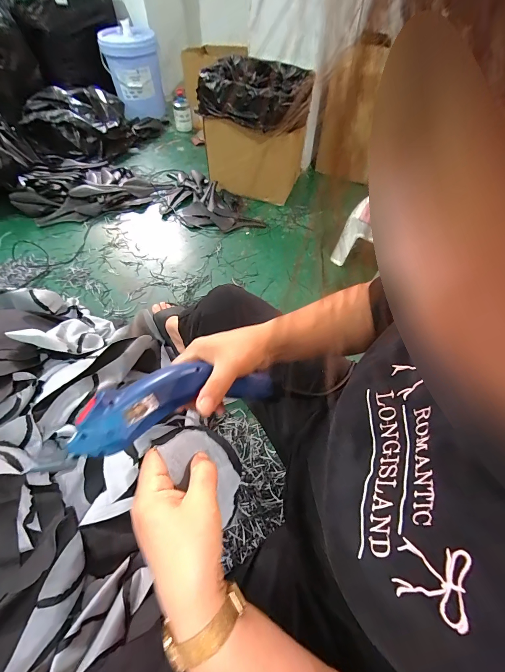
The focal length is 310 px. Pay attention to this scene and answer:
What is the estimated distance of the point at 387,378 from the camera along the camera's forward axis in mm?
265

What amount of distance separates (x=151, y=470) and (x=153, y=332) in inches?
27.95

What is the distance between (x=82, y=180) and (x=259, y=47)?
87.0 centimetres

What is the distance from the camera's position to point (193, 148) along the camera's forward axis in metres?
1.586

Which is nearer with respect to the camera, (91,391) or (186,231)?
(91,391)

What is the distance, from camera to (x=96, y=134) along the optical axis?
1.421m

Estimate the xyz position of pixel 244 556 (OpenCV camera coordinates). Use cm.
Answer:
(-1.6, 45.5, 63.0)

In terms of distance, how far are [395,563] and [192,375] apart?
215 mm

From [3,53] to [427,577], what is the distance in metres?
2.271

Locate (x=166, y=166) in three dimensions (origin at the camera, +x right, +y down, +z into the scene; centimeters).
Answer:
(-42.6, -83.9, 150.8)

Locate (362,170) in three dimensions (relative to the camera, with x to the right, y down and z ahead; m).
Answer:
(0.489, -0.735, 1.359)

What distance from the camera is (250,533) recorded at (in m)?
0.656

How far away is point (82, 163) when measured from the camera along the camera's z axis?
1428 mm

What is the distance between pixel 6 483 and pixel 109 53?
183.5cm

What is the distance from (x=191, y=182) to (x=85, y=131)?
0.555 m

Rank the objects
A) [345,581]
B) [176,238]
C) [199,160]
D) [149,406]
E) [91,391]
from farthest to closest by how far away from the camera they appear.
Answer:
[199,160]
[176,238]
[91,391]
[149,406]
[345,581]

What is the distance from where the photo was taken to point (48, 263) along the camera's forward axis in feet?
3.689

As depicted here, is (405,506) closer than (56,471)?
Yes

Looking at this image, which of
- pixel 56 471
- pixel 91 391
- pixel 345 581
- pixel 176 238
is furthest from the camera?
pixel 176 238

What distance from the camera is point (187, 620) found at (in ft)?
0.672

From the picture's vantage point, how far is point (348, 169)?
1370 millimetres

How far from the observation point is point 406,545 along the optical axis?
7.57 inches
